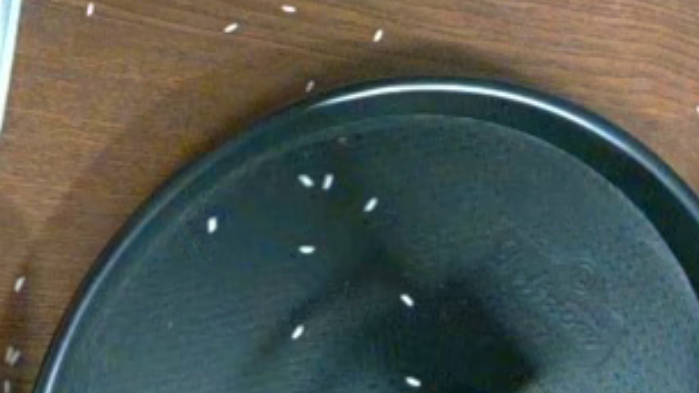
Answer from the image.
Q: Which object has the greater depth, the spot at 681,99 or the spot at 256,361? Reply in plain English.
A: As for the spot at 681,99 and the spot at 256,361, the farther away is the spot at 681,99.
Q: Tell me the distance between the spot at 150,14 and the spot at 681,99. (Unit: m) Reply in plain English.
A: The distance of the spot at 150,14 from the spot at 681,99 is about 0.271 m.
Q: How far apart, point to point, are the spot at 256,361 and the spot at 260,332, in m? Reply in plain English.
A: The spot at 256,361 and the spot at 260,332 sit about 0.013 m from each other.
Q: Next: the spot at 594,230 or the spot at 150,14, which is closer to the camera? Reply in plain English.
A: When the spot at 594,230 and the spot at 150,14 are compared by distance to the camera, the closer is the spot at 150,14.
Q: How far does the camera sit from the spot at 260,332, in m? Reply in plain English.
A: The depth at the spot at 260,332 is 0.325 m.
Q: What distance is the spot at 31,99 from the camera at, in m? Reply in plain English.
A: The spot at 31,99 sits 0.293 m from the camera.
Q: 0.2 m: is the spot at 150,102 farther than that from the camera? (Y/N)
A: Y
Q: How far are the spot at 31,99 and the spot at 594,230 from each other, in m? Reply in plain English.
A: From the spot at 31,99 to the spot at 594,230 it is 0.271 m.
